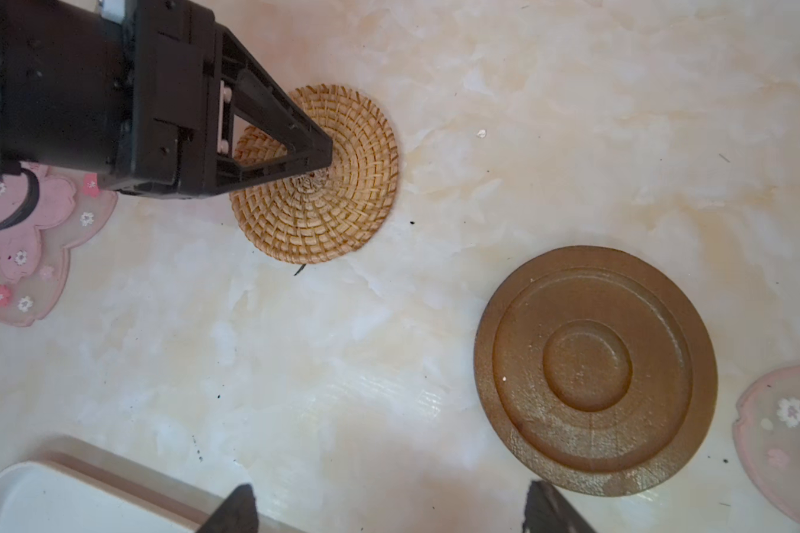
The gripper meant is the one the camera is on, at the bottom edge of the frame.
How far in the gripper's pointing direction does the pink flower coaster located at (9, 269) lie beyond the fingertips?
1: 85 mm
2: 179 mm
2: 179 mm
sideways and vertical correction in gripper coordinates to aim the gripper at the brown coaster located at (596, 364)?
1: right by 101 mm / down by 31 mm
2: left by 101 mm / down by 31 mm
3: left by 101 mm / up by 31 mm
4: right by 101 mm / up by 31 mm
1: right by 101 mm / down by 31 mm
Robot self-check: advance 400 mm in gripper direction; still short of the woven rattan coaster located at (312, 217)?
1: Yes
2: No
2: No
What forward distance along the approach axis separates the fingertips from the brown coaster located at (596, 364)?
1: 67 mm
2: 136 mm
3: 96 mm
3: 96 mm
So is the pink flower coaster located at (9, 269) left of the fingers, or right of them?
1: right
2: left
2: left
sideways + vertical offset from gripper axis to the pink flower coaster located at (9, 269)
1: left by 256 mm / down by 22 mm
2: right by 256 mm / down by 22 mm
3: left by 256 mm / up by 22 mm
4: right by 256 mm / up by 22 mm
1: left by 256 mm / down by 22 mm
